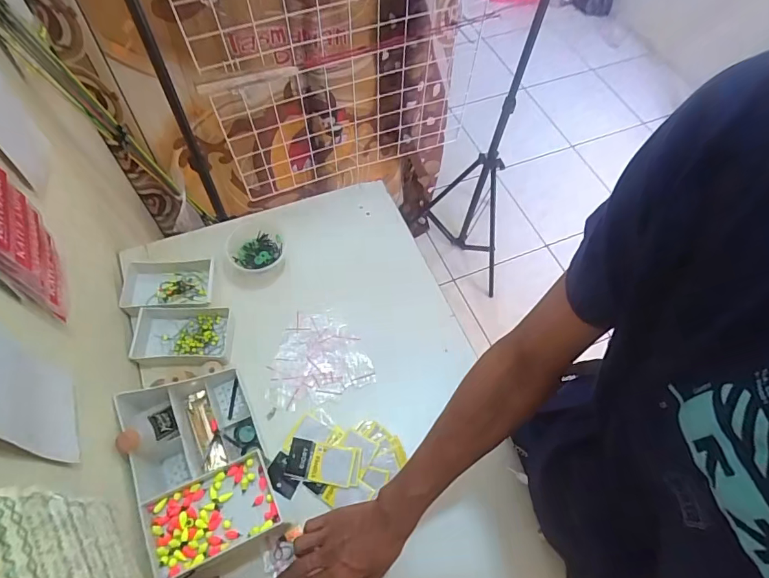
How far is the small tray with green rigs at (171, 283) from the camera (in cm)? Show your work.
Edges: (121, 289), (212, 285)
Physical size ≈ 14.8 cm
Size in pixels = √((212 − 121)² + (289 − 285)²) = 91 px
Focal length ≈ 450 px
Distance = focal length × physical size / size in pixels = 450 × 14.8 / 91 = 73.2 cm
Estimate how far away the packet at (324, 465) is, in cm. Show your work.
Edges: (287, 456), (353, 469)
Physical size ≈ 9.4 cm
Size in pixels = √((353 − 287)² + (469 − 456)²) = 67 px
Distance = focal length × physical size / size in pixels = 450 × 9.4 / 67 = 63.1 cm
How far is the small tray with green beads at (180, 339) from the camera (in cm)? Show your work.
Edges: (133, 335), (231, 335)
Physical size ≈ 15.4 cm
Size in pixels = 231 − 133 = 98 px
Distance = focal length × physical size / size in pixels = 450 × 15.4 / 98 = 70.7 cm
